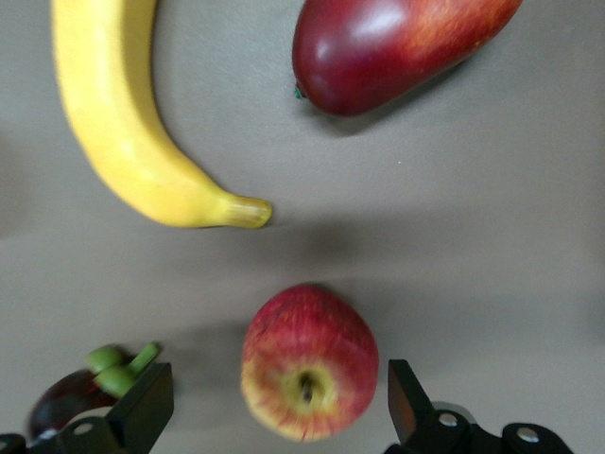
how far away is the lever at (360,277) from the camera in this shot no lever in this image
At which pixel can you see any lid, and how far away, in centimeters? no lid visible
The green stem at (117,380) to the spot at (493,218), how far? 23.6 cm
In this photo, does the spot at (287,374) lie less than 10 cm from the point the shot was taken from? no
